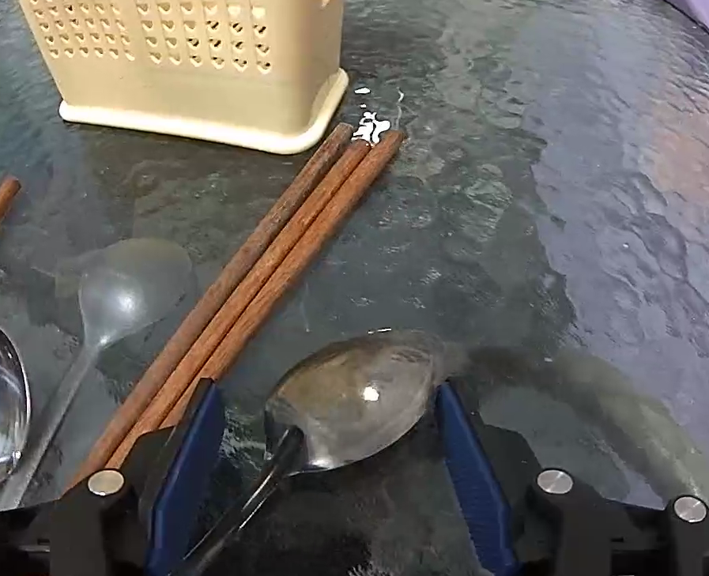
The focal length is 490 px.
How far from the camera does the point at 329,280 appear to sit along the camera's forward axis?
0.154 meters

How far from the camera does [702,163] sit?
0.661 feet

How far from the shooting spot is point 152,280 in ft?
0.491

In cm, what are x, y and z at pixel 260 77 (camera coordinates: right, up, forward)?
(-3.2, 7.3, 15.7)

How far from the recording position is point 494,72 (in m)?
0.226

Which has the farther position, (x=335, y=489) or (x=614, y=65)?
(x=614, y=65)

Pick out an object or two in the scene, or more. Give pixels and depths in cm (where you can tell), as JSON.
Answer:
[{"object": "large steel spoon", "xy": [351, 400], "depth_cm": 11.9}, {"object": "round glass table", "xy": [604, 195]}]

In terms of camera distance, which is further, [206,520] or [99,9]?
[99,9]

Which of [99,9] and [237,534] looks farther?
[99,9]

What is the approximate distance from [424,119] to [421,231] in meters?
0.063

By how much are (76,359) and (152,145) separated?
9.8 centimetres

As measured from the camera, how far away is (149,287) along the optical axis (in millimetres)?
148

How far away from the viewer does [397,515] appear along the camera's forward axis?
11.7cm

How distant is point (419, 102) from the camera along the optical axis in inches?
8.15

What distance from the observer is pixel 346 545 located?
0.111 m

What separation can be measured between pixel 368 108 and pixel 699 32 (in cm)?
35.2

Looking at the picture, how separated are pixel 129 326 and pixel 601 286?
15.9 centimetres

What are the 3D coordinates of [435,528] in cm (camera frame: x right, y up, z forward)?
(2.2, -6.3, 11.5)
